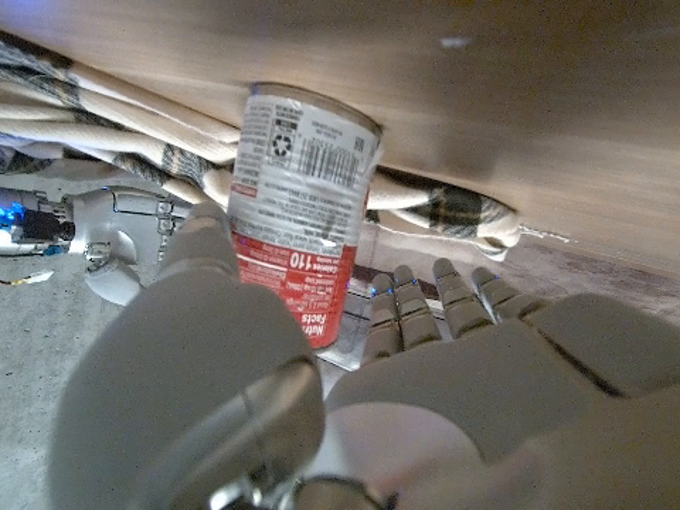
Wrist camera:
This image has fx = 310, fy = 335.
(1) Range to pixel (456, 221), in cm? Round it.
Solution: Roughly 25 cm.
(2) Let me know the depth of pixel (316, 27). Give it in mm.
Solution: Roughly 79 mm.
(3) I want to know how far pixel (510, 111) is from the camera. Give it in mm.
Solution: Roughly 91 mm.
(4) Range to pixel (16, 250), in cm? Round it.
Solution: Roughly 33 cm.
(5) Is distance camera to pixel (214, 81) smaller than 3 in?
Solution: No.
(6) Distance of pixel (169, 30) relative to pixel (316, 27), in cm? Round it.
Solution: Roughly 6 cm.
